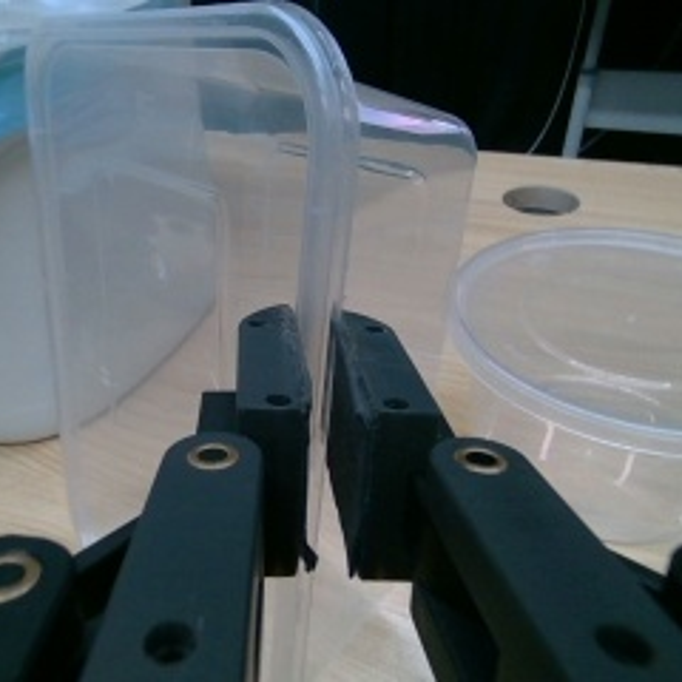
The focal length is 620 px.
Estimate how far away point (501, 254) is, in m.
0.240
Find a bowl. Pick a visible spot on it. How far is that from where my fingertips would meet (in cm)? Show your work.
Where the fingertips would meet: pixel (309, 377), depth ≈ 11.2 cm
Bowl: pixel (618, 319), depth ≈ 23.7 cm
Forward = object depth − fingertip depth = 23.7 − 11.2 = 12.5 cm
Right of the fingertips ≈ 12.9 cm
Down from the fingertips ≈ -1.5 cm
Straight-line distance = √(forward² + right² + down²) = √(12.5² + 12.9² + (-1.5)²) = 18.0 cm
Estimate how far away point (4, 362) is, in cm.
24.4
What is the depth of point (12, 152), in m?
0.203
